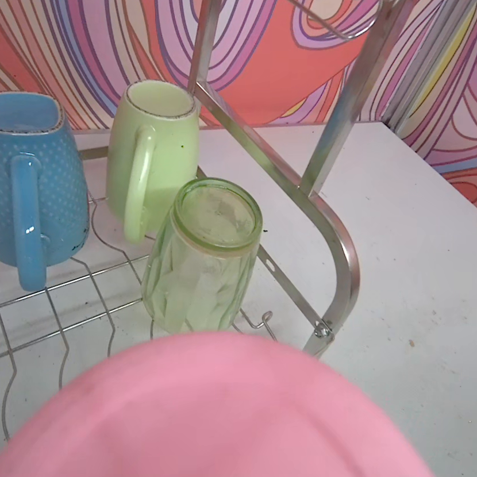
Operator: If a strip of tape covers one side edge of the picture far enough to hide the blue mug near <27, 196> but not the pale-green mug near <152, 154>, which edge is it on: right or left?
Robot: left
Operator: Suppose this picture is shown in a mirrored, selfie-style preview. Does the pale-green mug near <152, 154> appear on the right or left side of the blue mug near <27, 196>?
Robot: left
